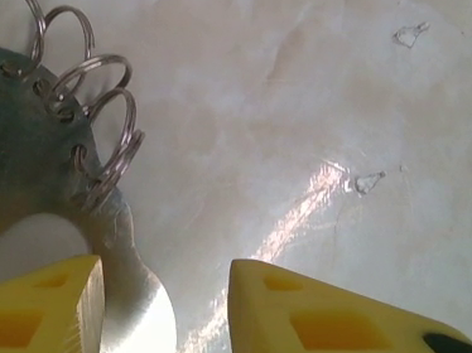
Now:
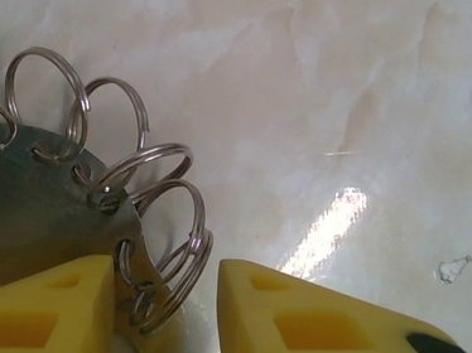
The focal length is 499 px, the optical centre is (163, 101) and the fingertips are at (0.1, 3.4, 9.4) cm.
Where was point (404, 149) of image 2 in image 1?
[328, 80]
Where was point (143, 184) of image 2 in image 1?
[93, 98]
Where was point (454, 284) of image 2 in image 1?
[368, 195]
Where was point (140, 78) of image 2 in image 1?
[94, 9]
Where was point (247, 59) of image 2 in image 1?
out of view
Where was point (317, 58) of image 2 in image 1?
out of view
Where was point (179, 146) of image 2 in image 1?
[118, 57]
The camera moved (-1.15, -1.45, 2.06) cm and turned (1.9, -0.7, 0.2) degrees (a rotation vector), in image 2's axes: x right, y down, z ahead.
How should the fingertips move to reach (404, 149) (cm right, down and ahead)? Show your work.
In image 1: (328, 80)
Lens distortion: small
With the camera's turn undone = (328, 80) rotated by (-1.9, 0.7, -0.2) degrees = (335, 96)
Disparity in x = 335 - 404 = -69 px
Pixels from centre = 335 - 163 = 172 px
Depth = (focal length * move right - pixels from centre * move ahead) / disparity = (499 * (-1.15) - 172 * 2.06) / (-69) = (-573.85 - 354.32) / (-69) = -928.17 / (-69) = 13.5 cm
Right of the camera = (x - centre x) * depth / focal length = (404 - 163) * 13.5 / 499 = 6.5 cm
Down from the camera = (y - centre y) * depth / focal length = (149 - 101) * 13.5 / 499 = 1.3 cm
From the fingertips = (right, down, depth) - fingertips = (6.5, 1.3, 13.5) - (0.1, 3.4, 9.4) = (6.4, -2.1, 4.1) cm
Between the fingers? no
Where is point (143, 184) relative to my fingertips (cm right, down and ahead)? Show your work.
In image 1: (93, 98)
Lens distortion: small
With the camera's turn undone = (93, 98) rotated by (-1.9, 0.7, -0.2) degrees = (99, 115)
Disparity in y = 115 - 184 = -69 px
Pixels from centre = 115 - 101 = 14 px
Depth = (focal length * move down - pixels from centre * move ahead) / disparity = (499 * (-1.45) - 14 * 2.06) / (-69) = (-723.55 - 28.84) / (-69) = -752.39 / (-69) = 10.9 cm
Right of the camera = (x - centre x) * depth / focal length = (143 - 163) * 10.9 / 499 = -0.4 cm
Down from the camera = (y - centre y) * depth / focal length = (184 - 101) * 10.9 / 499 = 1.8 cm
From the fingertips = (right, down, depth) - fingertips = (-0.4, 1.8, 10.9) - (0.1, 3.4, 9.4) = (-0.5, -1.6, 1.5) cm
Between the fingers? no
